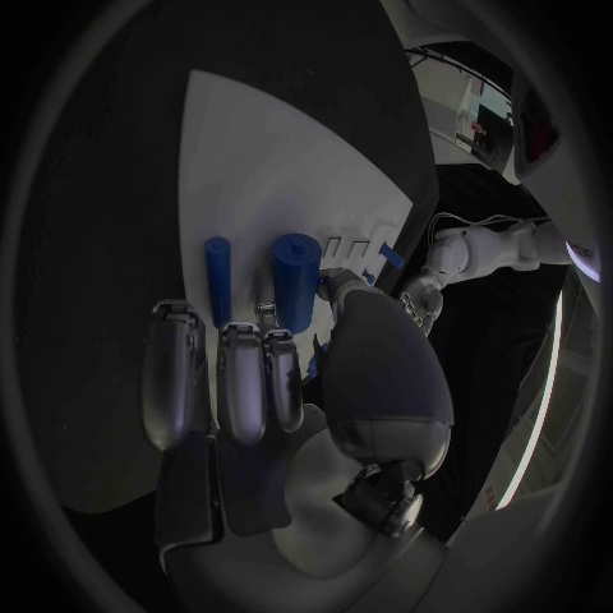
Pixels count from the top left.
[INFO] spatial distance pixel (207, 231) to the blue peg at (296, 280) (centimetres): 5.7
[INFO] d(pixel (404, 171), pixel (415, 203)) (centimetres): 15.3
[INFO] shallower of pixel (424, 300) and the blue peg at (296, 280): blue peg at (296, 280)
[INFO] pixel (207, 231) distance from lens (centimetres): 8.1
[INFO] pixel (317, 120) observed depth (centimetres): 8.5
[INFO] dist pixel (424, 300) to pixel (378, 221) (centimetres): 23.3
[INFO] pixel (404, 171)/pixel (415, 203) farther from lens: pixel (415, 203)
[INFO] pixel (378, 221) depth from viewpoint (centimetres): 21.6
